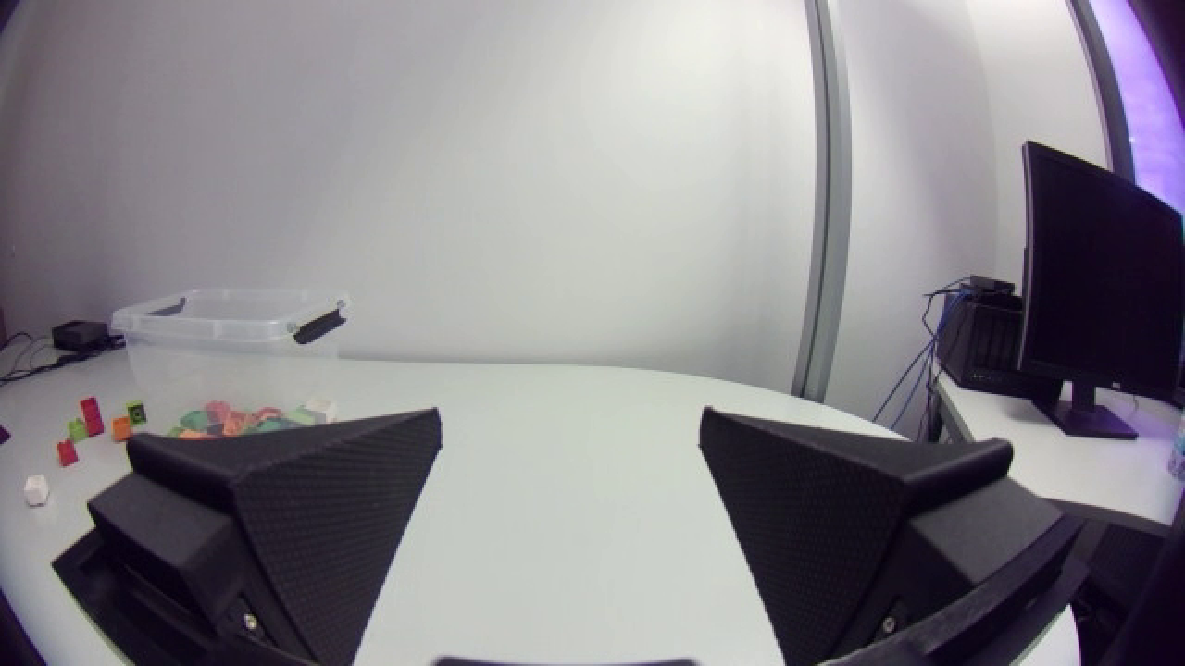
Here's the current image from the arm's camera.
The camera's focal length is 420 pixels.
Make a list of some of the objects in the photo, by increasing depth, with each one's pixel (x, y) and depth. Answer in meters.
- small colorful block: [236, 422], 0.341 m
- white block: [326, 409], 0.422 m

